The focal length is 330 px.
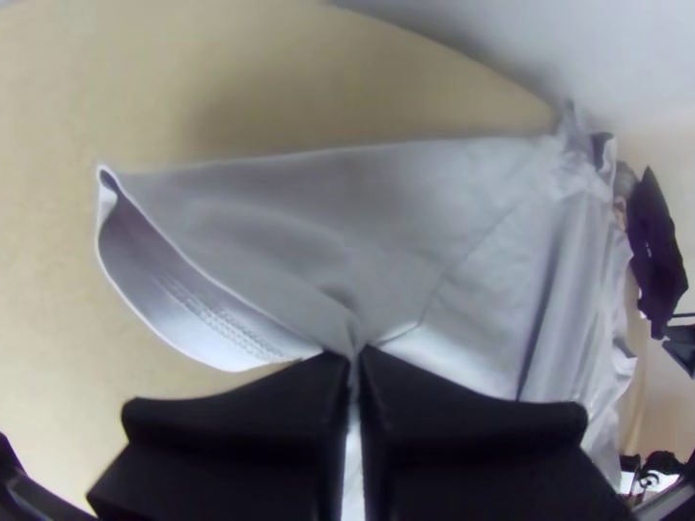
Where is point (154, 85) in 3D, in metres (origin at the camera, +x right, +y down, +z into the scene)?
(-0.099, -0.090, 0.132)

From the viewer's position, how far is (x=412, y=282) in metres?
0.193

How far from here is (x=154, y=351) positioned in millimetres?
123

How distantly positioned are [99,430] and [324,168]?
0.573ft

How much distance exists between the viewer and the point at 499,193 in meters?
0.245

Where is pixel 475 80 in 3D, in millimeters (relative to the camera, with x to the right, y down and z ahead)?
(120, -171, 265)

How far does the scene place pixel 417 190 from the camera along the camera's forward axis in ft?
0.671

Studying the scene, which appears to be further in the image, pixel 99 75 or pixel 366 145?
pixel 366 145

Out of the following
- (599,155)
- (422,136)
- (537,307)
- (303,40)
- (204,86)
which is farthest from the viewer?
(599,155)

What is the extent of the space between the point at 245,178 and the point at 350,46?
0.417 ft

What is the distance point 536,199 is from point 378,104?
178 millimetres

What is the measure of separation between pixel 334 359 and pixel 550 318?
26.3 centimetres

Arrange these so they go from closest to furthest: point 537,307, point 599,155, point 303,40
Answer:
point 303,40, point 537,307, point 599,155

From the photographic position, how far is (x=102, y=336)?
0.367 ft

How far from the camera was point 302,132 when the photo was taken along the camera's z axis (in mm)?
171

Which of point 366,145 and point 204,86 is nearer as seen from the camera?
point 204,86

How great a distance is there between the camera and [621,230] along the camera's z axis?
399 millimetres

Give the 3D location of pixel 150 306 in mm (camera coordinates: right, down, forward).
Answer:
(-83, 19, 121)

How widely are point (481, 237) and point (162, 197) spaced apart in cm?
20.4

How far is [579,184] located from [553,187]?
5.7 cm

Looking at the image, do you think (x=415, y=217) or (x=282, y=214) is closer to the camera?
(x=282, y=214)

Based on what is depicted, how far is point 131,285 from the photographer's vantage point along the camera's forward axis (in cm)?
11.9

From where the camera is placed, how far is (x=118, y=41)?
12.1cm
